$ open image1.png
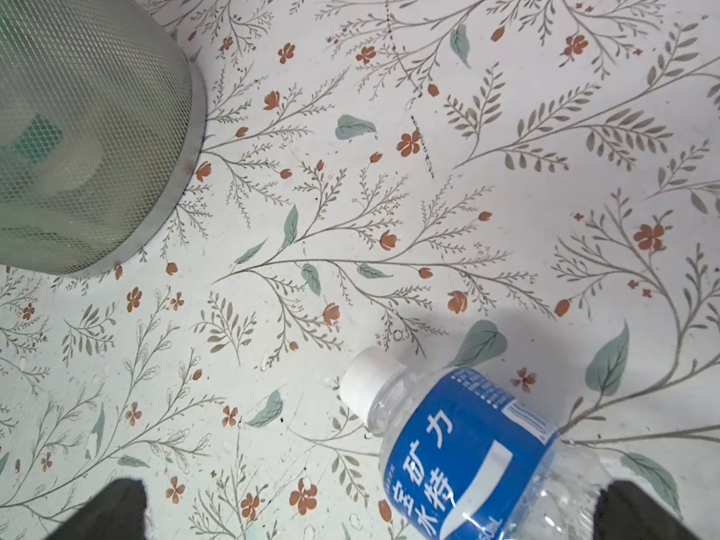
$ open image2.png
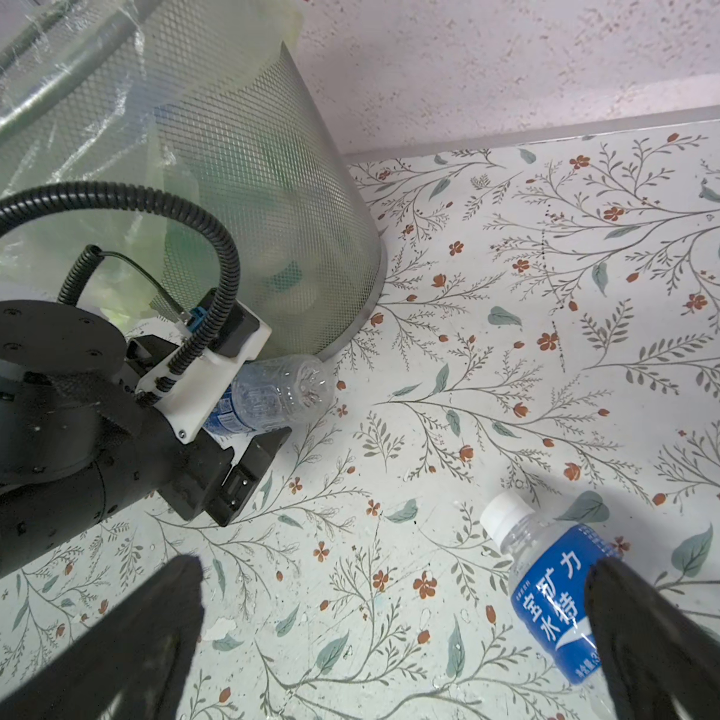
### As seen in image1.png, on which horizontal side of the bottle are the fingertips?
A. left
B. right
A

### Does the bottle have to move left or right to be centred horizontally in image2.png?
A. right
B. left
B

